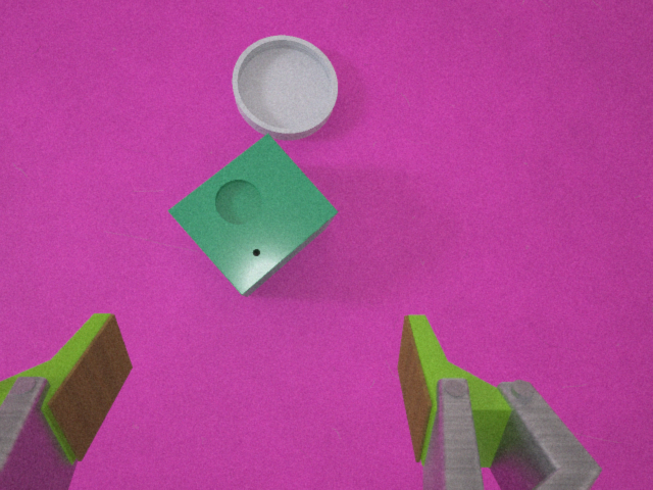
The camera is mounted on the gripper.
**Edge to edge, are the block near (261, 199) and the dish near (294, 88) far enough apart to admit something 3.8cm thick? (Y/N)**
N

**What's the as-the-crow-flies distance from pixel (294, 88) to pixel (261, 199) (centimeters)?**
12.0cm

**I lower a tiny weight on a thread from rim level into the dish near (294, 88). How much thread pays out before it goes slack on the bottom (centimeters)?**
1.0cm

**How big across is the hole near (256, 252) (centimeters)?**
0.5cm

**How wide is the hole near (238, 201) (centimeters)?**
2.9cm

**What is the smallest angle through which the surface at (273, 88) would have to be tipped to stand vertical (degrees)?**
90 degrees

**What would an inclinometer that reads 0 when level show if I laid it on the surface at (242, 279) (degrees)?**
0 degrees

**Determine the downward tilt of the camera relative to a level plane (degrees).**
78 degrees

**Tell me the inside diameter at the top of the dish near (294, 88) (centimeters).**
7.4cm

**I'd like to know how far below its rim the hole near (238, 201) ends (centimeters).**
0.5cm

